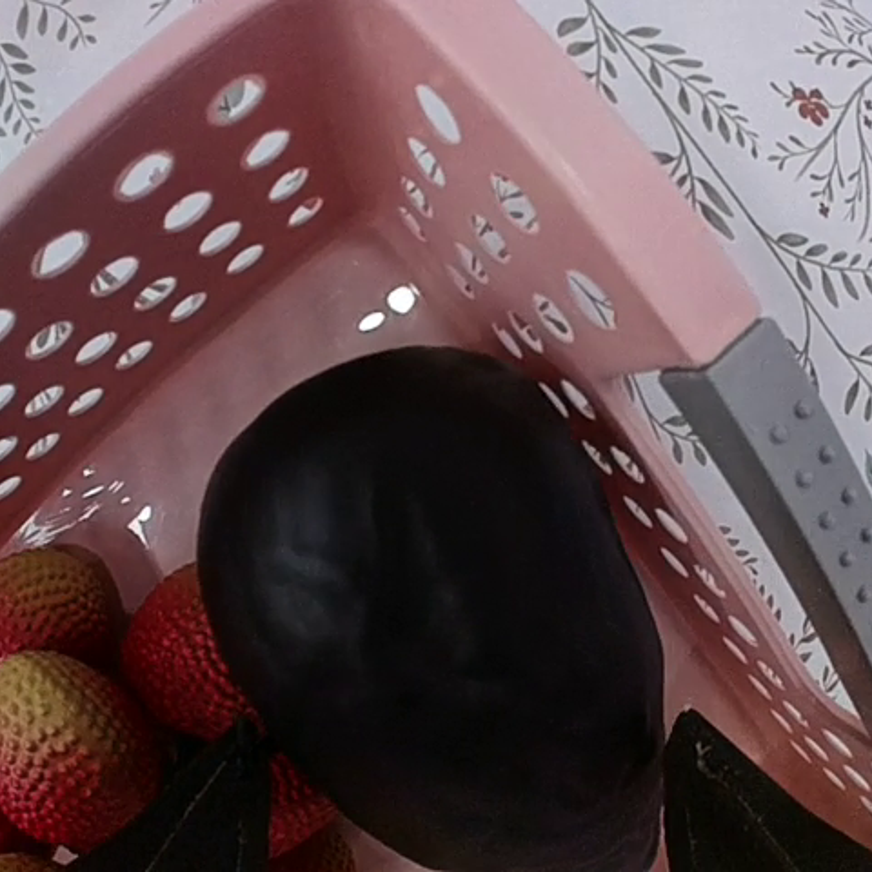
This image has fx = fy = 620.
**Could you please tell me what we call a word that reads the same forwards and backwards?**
A palindrome

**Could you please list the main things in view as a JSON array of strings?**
["basket", "eggplant", "lychees", "patterned cloth", "gripper fingers"]

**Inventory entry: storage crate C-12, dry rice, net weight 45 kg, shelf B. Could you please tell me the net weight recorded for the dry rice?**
The recorded net weight of the dry rice is 45 kg.

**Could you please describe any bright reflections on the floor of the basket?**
There are small, bright white glare spots where light reflects off the shiny basket floor.

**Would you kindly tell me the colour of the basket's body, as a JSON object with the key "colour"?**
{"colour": "pink"}

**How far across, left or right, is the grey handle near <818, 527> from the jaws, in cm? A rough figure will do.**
4 cm to the right.

